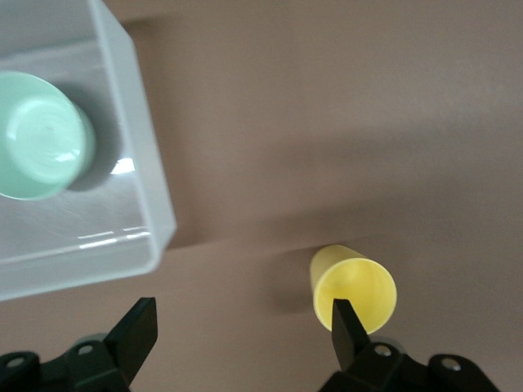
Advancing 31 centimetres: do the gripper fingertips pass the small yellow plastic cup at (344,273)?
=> Yep
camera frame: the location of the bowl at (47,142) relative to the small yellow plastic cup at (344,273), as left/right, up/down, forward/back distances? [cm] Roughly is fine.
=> 33 centimetres to the left; 15 centimetres up; 2 centimetres back
